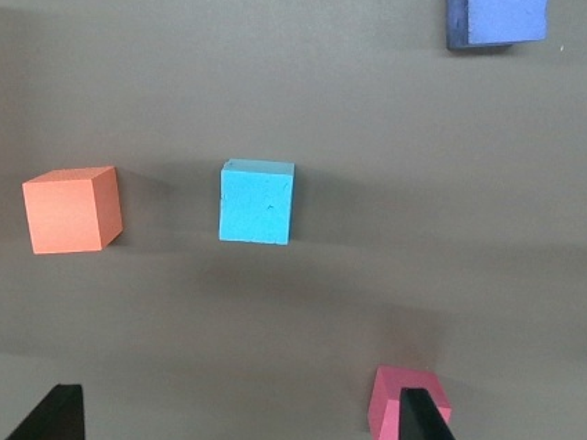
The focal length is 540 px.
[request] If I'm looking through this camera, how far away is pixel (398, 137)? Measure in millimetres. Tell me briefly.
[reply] Looking through the camera, pixel (398, 137) is about 483mm away.
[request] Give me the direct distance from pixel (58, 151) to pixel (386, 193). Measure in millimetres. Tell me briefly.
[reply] Measured point to point, pixel (58, 151) and pixel (386, 193) are 305mm apart.
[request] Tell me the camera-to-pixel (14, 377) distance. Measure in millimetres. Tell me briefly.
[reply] The camera sees pixel (14, 377) at a depth of 547mm.
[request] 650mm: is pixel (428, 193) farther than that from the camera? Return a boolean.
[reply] false
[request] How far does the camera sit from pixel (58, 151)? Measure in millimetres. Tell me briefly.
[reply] Measured from the camera, pixel (58, 151) is 485mm away.
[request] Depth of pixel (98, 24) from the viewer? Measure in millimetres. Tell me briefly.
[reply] In this image, the depth of pixel (98, 24) is roughly 455mm.
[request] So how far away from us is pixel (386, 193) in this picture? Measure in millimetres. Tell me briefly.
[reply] Pixel (386, 193) lies at roughly 497mm from the camera.
